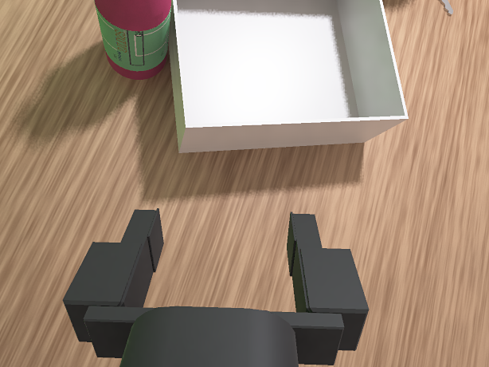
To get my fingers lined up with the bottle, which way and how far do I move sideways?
Left: 63mm
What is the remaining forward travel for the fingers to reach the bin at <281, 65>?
Approximately 203mm
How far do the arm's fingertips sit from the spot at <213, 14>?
Approximately 230mm
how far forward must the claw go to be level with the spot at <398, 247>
Approximately 109mm
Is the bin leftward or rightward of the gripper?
Right
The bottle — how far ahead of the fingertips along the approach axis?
Approximately 113mm
